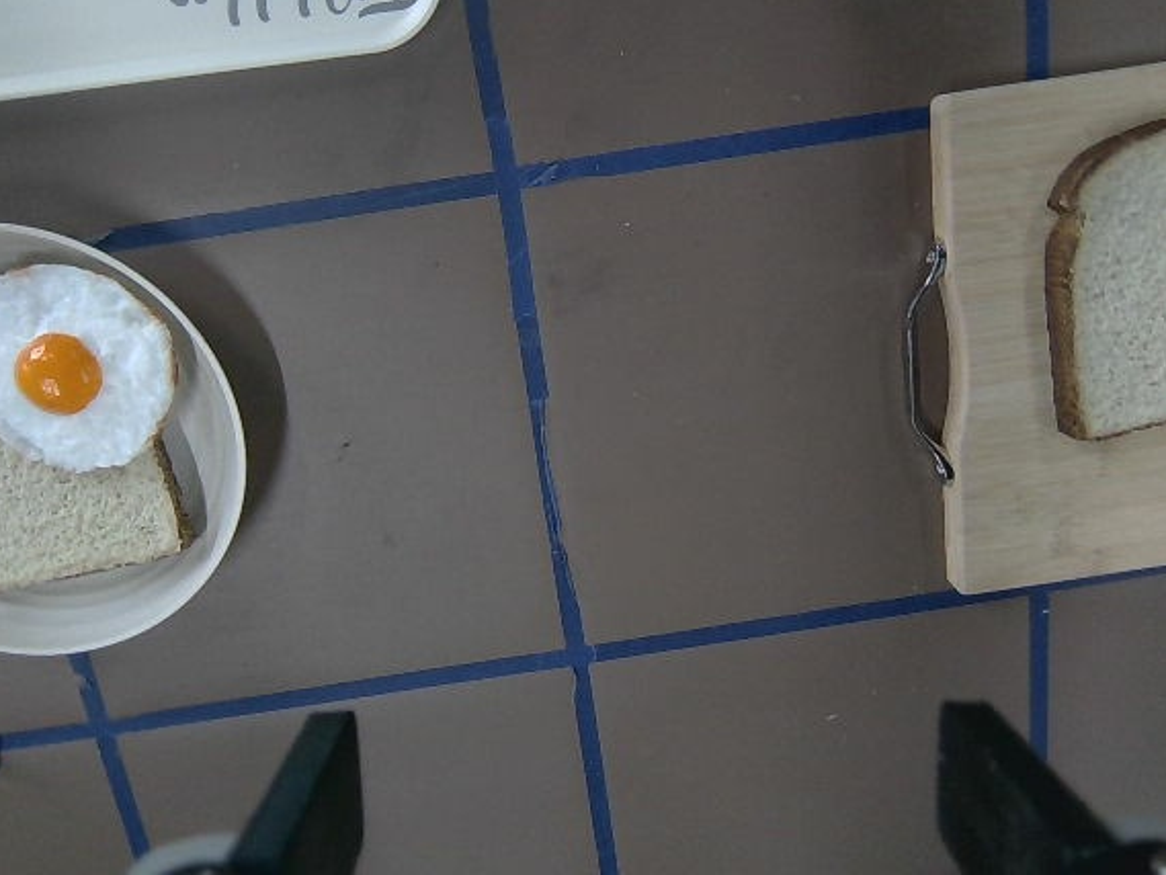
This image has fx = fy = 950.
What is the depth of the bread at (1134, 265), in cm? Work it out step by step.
True span ≈ 13.4 cm
Edge pixels: (1134, 128), (1134, 429)
Apparent span = 429 - 128 = 301 px
Distance from the camera = focal length · true span / apparent span = 950 · 13.4 / 301 = 42.3 cm
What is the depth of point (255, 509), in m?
0.456
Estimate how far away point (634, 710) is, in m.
0.494
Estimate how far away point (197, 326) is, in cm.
43.2
